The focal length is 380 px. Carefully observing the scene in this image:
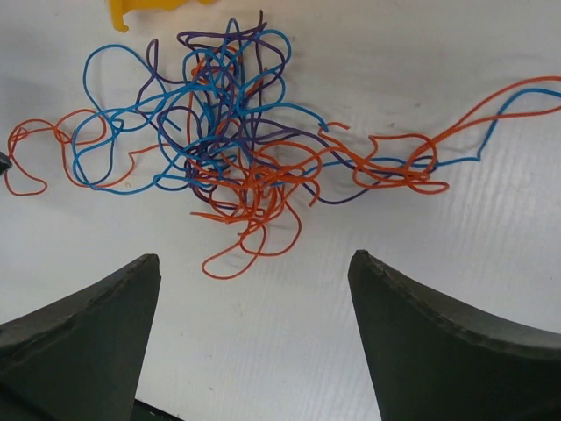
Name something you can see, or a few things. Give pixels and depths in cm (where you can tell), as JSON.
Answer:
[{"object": "table", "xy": [498, 263], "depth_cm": 22.0}, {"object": "cables", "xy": [237, 167]}]

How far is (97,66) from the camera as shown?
267 millimetres

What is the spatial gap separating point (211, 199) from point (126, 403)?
0.548 feet

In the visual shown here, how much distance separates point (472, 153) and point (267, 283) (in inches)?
5.86

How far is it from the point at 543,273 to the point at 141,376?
0.988ft

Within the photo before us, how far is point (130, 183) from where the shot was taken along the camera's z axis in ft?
0.91

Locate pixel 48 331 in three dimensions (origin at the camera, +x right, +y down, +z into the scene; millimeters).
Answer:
(-46, 24, 70)

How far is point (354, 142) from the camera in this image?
0.23 m

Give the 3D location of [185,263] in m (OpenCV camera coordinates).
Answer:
(-0.073, 0.039, 0.279)

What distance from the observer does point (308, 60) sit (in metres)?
0.23

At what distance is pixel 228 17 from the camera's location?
23.4cm

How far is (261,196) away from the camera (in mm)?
246

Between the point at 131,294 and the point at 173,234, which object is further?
the point at 173,234

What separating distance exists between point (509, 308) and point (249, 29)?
225mm

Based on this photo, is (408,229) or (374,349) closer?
(374,349)

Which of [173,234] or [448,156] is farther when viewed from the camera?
[173,234]

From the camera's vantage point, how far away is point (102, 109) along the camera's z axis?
273mm

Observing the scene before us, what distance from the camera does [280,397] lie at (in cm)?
27.8
